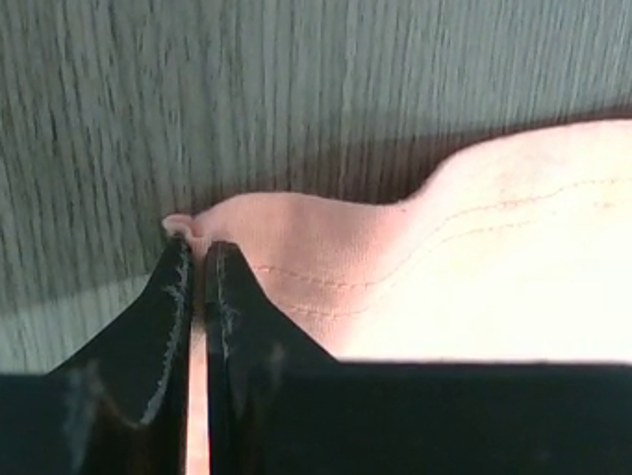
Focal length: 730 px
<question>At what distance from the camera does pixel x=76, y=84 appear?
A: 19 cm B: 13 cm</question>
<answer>B</answer>
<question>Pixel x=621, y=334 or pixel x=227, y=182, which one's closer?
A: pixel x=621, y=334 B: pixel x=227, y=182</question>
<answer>B</answer>
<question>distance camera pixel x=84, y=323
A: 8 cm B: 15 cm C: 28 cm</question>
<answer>B</answer>
